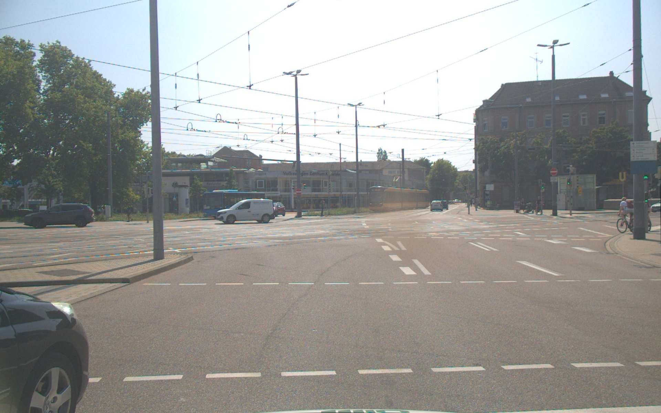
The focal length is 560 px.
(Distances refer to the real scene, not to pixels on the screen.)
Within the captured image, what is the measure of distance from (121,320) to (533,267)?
10.1m

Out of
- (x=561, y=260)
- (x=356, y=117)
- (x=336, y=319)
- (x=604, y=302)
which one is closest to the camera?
(x=336, y=319)

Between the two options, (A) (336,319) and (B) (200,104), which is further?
(B) (200,104)

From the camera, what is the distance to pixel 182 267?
13228 mm

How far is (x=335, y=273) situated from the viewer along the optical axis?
41.4 ft

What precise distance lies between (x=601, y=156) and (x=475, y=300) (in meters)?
75.6

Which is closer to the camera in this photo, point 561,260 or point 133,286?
point 133,286

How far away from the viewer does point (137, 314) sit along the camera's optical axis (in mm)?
7768

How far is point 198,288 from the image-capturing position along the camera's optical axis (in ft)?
33.2

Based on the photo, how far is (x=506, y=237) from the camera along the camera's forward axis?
76.4ft

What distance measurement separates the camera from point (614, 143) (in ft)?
249

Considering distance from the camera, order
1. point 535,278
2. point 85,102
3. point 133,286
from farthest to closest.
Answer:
point 85,102 > point 535,278 > point 133,286

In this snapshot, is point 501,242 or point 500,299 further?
point 501,242

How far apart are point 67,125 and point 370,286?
68.5 meters

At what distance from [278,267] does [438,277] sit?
393cm

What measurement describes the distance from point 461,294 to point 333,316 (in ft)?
9.74

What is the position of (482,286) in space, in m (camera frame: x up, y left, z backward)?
(-1.53, -2.80, -10.65)

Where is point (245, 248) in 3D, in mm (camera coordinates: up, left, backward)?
(-1454, 3057, -18757)

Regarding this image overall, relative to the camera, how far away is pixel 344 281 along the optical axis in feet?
37.2

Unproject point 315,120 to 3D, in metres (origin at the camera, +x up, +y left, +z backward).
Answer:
(4.99, 1.32, -35.40)

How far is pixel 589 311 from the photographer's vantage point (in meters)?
8.05

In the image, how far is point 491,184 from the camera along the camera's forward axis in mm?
75027

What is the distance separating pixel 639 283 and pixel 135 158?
2727 inches
